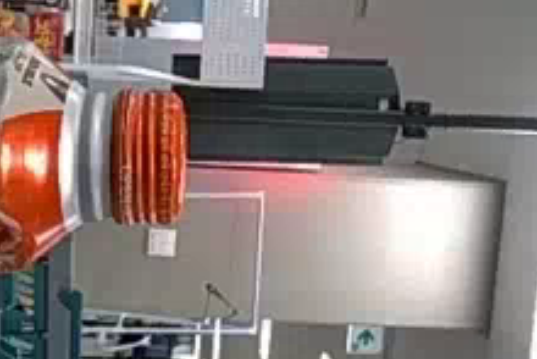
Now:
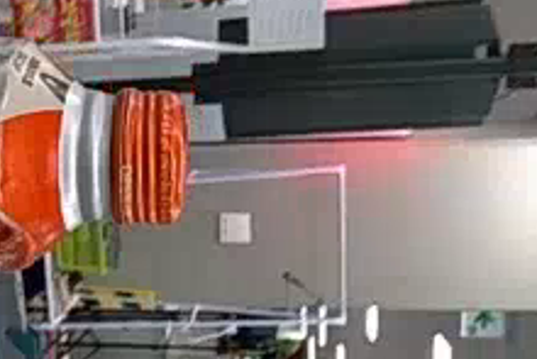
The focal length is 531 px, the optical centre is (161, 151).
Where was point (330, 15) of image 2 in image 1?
[269, 61]
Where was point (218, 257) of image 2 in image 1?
[145, 268]
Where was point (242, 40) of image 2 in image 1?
[194, 74]
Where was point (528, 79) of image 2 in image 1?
[418, 131]
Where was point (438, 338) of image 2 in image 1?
[323, 357]
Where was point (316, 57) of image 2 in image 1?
[255, 95]
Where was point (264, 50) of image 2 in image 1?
[213, 85]
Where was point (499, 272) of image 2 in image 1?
[383, 292]
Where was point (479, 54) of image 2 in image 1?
[383, 107]
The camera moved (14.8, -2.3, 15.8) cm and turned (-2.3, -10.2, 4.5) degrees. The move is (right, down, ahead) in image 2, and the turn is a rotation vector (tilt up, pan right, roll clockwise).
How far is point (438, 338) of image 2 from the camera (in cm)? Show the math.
In image 1: (323, 357)
Lens distortion: small
Without the rotation = (323, 357) rotated by (2.3, 10.2, -4.5) degrees = (446, 330)
Disparity in x = 446 - 438 = 8 px, too small to triangulate
Depth ≈ 417.8 cm
